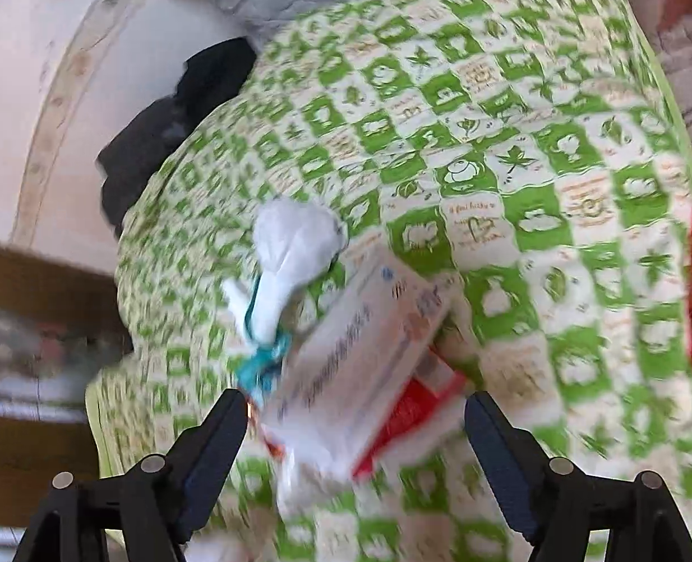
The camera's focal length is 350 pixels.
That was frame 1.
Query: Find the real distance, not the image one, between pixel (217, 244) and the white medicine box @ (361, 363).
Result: 0.328 m
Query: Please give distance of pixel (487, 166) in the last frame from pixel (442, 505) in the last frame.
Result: 0.218 m
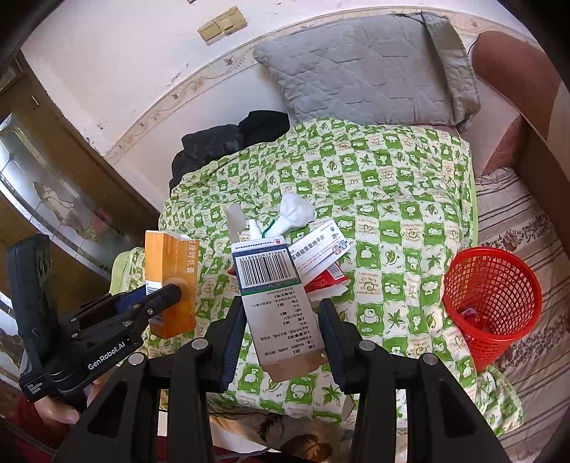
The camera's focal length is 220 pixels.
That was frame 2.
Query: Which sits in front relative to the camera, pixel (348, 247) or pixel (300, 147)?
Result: pixel (348, 247)
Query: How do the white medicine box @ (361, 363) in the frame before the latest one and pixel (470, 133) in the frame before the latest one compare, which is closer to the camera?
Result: the white medicine box @ (361, 363) in the frame before the latest one
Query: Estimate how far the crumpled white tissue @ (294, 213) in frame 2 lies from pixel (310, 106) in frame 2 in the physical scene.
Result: 0.420 m
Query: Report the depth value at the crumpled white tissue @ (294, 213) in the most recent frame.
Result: 0.341 m
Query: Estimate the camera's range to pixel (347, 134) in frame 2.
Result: 0.468 m
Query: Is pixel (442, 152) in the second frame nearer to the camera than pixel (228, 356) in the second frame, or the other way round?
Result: pixel (228, 356) in the second frame
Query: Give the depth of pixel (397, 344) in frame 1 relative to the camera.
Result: 0.166 m
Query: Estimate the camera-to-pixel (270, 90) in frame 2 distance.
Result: 0.644 m
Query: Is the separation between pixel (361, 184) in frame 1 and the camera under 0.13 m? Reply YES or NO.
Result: NO
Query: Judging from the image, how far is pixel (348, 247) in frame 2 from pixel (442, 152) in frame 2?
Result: 0.417 m
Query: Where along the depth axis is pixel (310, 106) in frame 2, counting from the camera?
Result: 0.546 m
